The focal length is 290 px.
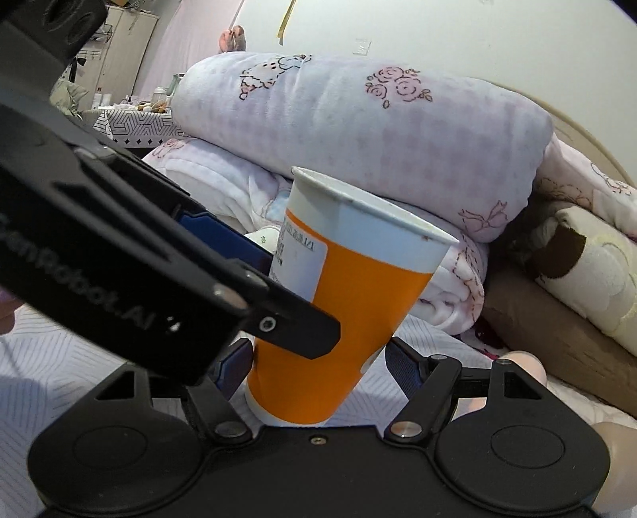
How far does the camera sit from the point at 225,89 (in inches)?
15.16

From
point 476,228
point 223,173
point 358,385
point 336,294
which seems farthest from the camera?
point 223,173

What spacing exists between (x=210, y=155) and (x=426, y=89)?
1.110 ft

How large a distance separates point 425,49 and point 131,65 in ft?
8.256

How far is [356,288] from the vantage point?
9.9 cm

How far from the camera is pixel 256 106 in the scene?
0.368 m

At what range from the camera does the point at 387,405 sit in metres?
0.203

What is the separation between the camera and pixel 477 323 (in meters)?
0.411

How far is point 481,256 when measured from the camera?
0.377 metres

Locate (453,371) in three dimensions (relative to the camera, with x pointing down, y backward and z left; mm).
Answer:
(29, -83, -43)

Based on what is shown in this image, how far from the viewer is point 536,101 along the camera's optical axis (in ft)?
1.886

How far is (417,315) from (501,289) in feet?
0.543

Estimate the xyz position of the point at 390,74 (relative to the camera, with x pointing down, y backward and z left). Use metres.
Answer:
(-0.247, -0.293, -0.091)

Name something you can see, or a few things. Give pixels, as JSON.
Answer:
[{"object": "pink cup", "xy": [526, 367]}]

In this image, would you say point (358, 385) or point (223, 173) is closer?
point (358, 385)

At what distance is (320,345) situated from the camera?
0.103m

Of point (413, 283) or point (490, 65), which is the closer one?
point (413, 283)

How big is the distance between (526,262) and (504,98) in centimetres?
26.7
